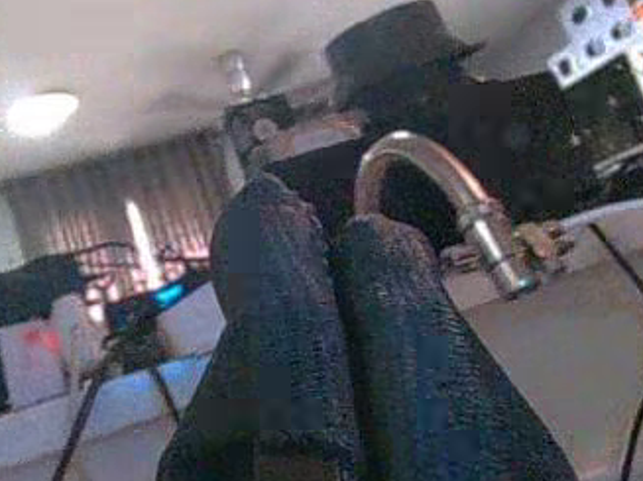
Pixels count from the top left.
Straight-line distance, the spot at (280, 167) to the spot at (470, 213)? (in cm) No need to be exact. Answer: 37 centimeters
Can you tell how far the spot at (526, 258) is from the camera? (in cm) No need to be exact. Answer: 39 centimeters
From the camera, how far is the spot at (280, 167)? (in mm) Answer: 743 millimeters
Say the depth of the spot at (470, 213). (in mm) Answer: 397 millimeters
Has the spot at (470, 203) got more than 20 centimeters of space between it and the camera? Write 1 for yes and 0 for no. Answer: 1
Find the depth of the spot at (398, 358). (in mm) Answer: 72 millimeters
